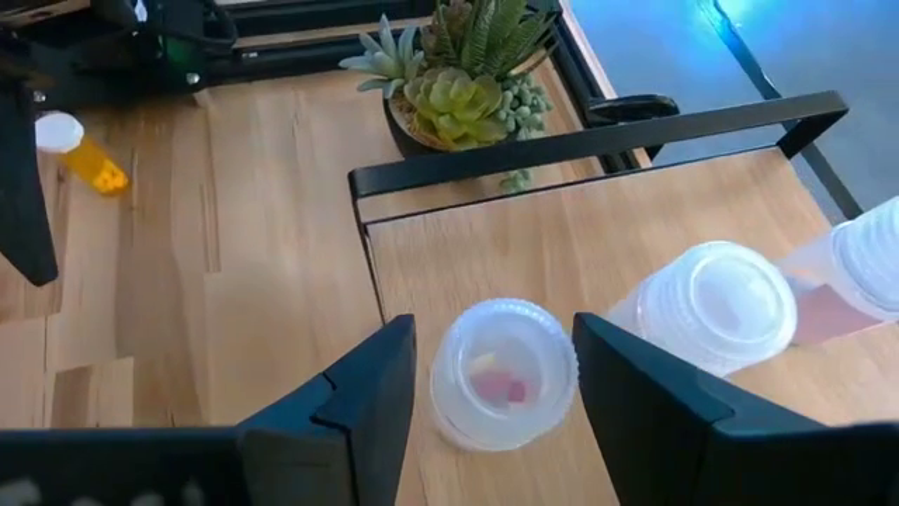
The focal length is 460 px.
### In a horizontally flipped copy of this photo, which side would the orange bottle seen at <86, 159> be on compared with the plant seen at <471, 70>, right or left?
[A] right [B] left
A

### If the arm is centered on the orange bottle seen at <86, 159> and needs to be centered on the plant seen at <471, 70>, does it move left or right in the camera view?
[A] left [B] right
B

### Does a band rising from the image's bottom edge touch the orange bottle seen at <86, 159> before it touches the plant seen at <471, 70>?
[A] no [B] yes
B

